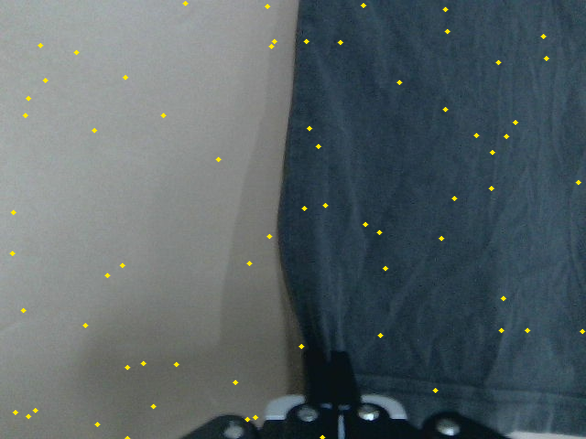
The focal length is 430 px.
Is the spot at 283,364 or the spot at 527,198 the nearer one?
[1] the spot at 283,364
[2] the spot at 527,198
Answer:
1
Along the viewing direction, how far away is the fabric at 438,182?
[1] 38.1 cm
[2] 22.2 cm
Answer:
2
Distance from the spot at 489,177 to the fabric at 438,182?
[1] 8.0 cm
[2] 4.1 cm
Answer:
2
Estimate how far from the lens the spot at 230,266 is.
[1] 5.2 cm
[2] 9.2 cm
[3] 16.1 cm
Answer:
3
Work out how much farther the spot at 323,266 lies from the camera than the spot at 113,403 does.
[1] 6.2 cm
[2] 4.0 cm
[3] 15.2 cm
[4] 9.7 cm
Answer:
2
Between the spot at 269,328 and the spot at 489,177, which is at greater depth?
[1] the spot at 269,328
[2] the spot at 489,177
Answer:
2
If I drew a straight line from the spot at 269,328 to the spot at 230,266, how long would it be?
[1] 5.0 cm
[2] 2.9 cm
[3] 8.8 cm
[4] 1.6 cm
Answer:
2
